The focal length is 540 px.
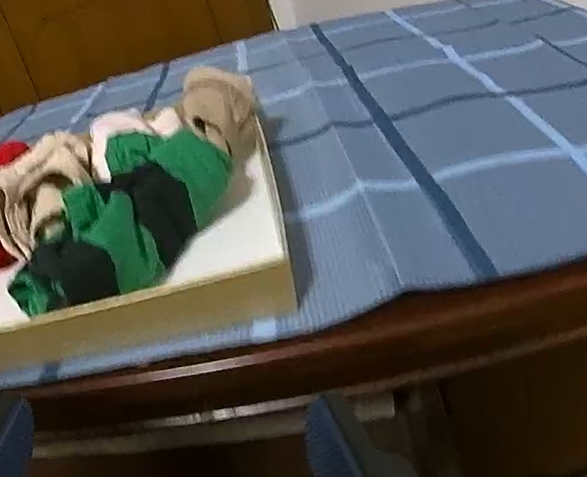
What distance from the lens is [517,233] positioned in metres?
0.249

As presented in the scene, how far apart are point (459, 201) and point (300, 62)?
0.338m

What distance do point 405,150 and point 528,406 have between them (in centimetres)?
20.3

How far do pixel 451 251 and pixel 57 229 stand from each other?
20.8 cm

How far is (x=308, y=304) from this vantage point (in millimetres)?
244

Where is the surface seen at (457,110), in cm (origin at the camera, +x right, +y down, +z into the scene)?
(12.5, -9.4, 38.3)

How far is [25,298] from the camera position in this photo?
9.97 inches

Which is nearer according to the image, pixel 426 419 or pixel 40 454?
pixel 426 419

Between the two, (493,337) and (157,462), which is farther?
(157,462)

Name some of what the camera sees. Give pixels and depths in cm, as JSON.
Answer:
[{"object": "blue checked cloth", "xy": [512, 149], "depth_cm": 32.1}]

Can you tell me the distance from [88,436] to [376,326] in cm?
16.3

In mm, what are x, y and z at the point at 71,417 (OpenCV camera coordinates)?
(-110, 92, 247)

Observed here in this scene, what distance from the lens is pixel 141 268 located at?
0.259 metres

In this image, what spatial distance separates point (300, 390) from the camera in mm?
248

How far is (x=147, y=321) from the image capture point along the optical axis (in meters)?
0.231

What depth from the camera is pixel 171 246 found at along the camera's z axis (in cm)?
28.5

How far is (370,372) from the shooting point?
0.808 feet

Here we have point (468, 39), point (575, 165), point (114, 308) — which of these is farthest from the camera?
point (468, 39)
